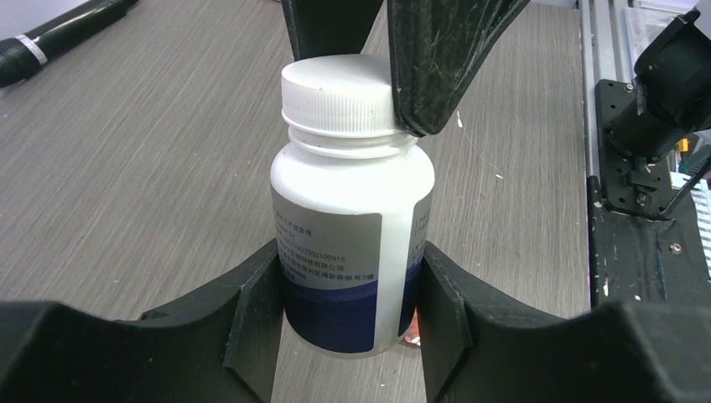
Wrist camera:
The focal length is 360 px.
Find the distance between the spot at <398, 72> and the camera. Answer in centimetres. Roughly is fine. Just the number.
8
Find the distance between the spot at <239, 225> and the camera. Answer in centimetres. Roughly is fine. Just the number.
37
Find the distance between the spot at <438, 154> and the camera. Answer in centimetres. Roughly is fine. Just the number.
42
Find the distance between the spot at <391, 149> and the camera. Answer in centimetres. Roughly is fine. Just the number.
9
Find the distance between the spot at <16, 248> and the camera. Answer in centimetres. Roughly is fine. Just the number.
35
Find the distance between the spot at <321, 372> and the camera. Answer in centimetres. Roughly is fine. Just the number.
31
